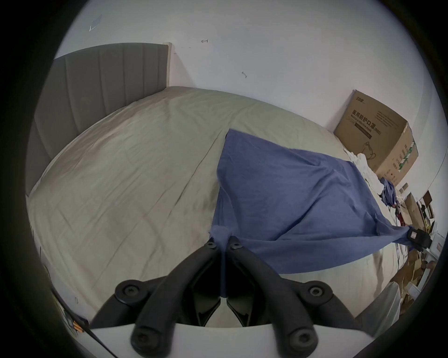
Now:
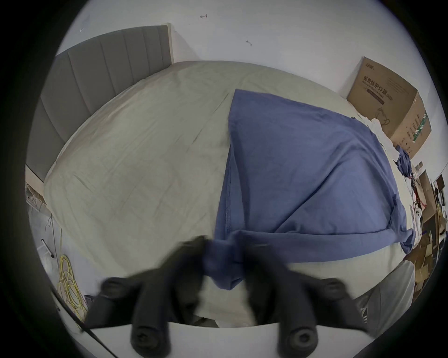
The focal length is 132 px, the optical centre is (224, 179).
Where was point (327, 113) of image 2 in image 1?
[314, 160]
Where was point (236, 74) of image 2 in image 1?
[227, 110]
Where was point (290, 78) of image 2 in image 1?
[280, 115]
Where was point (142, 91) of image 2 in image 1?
[132, 118]
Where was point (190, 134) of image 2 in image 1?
[173, 191]
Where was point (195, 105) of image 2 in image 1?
[181, 151]
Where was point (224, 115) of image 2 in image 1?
[209, 169]
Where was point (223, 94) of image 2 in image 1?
[212, 139]
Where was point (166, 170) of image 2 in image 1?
[148, 232]
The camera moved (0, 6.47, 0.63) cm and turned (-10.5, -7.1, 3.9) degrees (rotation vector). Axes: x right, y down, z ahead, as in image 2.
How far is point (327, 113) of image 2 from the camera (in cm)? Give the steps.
Same point in image 1: (314, 160)
Lens distortion: too large to triangulate
Depth ≈ 29.8 cm
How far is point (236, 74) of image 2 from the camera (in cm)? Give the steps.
Same point in image 1: (227, 110)
Lens distortion: too large to triangulate
Depth ≈ 46.7 cm
